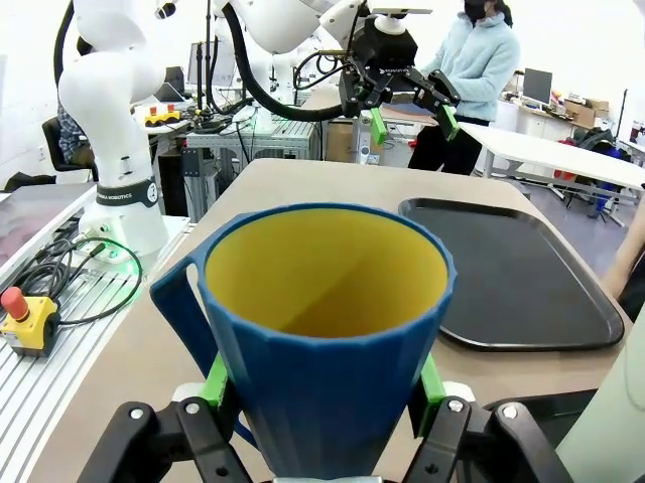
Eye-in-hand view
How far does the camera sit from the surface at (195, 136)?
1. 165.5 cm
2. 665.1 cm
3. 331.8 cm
1

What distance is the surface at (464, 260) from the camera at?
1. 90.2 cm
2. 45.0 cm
2

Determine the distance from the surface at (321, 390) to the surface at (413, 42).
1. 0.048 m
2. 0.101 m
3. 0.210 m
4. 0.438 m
4

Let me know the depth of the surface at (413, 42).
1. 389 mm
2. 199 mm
1

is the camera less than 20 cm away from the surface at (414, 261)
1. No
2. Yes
2

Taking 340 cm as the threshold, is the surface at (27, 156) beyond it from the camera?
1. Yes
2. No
2

